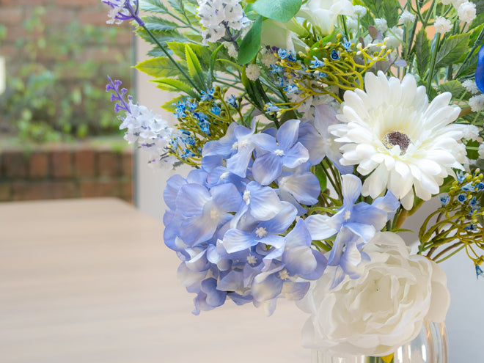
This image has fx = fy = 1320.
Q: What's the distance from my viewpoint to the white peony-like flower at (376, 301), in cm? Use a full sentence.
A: The range from the camera to the white peony-like flower at (376, 301) is 108.5 centimeters.
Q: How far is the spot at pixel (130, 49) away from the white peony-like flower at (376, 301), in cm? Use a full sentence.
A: The segment joining the spot at pixel (130, 49) and the white peony-like flower at (376, 301) has a length of 255.4 centimeters.
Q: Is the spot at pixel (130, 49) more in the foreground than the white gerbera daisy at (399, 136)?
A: no
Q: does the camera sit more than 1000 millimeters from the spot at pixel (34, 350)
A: yes
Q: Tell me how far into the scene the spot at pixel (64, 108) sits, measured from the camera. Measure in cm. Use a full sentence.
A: Relative to the camera, the spot at pixel (64, 108) sits at a depth of 348.2 centimeters.
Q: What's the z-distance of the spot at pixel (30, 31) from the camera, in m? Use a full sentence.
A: The spot at pixel (30, 31) lies at roughly 3.422 meters from the camera.
